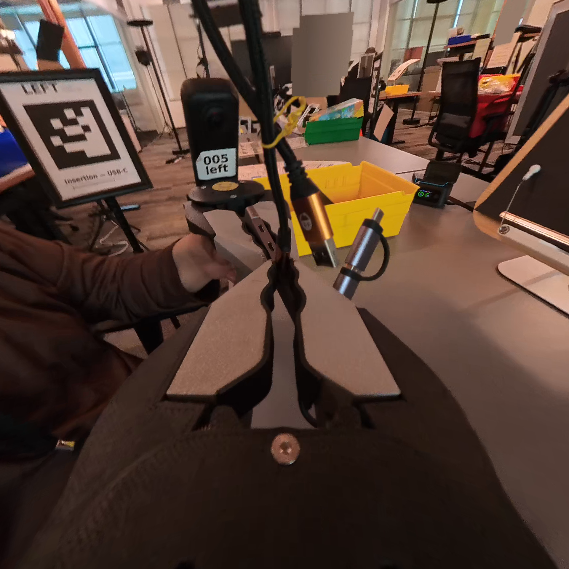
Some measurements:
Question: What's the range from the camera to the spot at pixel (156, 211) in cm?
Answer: 277.4

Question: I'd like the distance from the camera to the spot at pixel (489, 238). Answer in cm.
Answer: 47.9

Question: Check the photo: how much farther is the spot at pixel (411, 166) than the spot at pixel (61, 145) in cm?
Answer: 22.5

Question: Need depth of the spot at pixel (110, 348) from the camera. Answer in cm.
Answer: 35.5

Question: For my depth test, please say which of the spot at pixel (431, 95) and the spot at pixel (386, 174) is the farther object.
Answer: spot at pixel (431, 95)

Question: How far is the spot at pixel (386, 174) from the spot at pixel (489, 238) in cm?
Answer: 24.3

